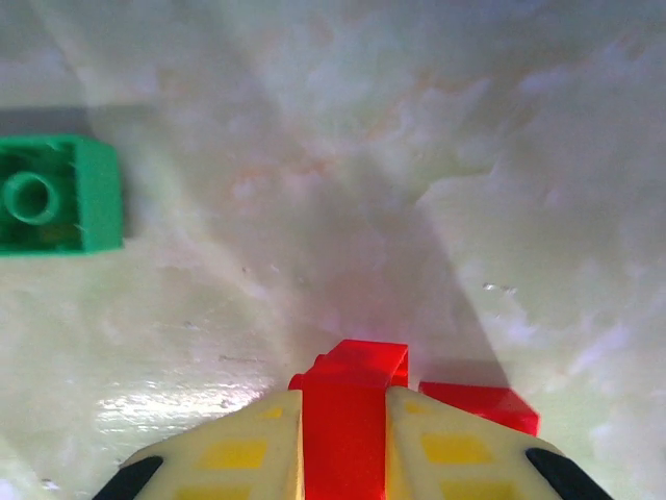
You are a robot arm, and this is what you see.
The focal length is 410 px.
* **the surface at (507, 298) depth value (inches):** 5
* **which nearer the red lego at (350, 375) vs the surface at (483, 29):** red lego at (350, 375)
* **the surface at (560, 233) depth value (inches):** 5
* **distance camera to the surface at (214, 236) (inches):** 5
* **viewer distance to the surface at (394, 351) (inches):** 4
